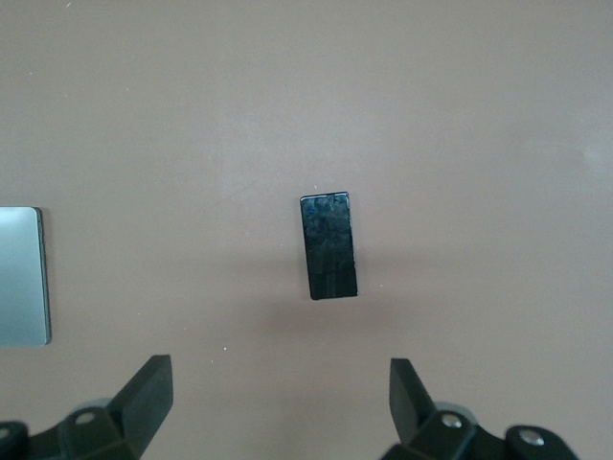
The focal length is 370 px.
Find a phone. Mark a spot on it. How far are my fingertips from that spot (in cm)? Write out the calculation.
Where the fingertips would meet: pixel (284, 366), depth ≈ 16.4 cm
Phone: pixel (327, 218), depth ≈ 54.8 cm
Forward = object depth - fingertip depth = 54.8 - 16.4 = 38.4 cm
Right of the fingertips ≈ 3.8 cm
Down from the fingertips ≈ -8.0 cm
Distance = sqrt(forward^2 + right^2 + down^2) = sqrt(38.4^2 + 3.8^2 + (-8.0)^2) = 39.4 cm
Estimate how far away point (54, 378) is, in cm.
57.7
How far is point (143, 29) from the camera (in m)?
0.53
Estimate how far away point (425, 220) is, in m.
0.56
